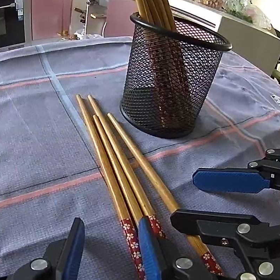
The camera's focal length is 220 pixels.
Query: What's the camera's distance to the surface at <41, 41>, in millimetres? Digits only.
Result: 2051
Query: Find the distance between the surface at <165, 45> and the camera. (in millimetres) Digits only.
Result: 151
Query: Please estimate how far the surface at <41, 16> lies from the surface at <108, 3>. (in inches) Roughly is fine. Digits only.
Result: 45
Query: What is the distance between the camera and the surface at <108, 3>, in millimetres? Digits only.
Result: 1179
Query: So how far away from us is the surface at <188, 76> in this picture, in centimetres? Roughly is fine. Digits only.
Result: 17
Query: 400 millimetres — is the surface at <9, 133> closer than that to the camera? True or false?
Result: True.
